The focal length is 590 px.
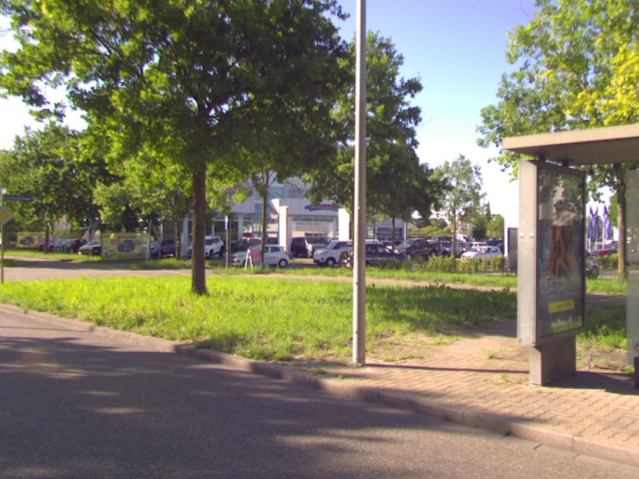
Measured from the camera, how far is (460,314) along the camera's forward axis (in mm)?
11440

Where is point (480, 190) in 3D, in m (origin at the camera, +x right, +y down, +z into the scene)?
(10.01, -2.94, 35.44)

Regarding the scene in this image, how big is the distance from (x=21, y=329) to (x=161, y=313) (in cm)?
254

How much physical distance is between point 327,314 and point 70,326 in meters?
4.75

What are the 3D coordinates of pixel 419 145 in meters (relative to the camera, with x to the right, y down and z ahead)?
(4.39, -4.01, 25.18)

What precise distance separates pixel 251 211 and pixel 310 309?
146 feet

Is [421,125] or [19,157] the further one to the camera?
[19,157]

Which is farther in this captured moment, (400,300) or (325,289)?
(325,289)

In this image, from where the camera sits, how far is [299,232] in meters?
58.1

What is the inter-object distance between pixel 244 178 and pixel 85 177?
1483 inches

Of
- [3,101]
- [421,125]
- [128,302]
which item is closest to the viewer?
[3,101]

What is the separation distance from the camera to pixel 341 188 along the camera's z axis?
81.7 ft

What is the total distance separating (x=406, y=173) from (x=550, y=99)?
9.55m

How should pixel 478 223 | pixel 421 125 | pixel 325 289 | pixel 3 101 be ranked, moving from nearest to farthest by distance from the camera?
pixel 3 101 < pixel 325 289 < pixel 421 125 < pixel 478 223

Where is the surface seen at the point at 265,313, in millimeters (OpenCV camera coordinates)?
(-955, 1304, 10782)

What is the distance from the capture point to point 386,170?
23.7 meters

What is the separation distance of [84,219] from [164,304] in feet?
107

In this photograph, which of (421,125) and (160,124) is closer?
(160,124)

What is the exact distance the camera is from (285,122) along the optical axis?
39.2 ft

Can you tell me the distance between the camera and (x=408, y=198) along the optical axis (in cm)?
2448

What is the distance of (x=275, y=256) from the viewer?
39.2 metres

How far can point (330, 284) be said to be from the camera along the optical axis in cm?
1874

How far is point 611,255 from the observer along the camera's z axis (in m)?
40.9
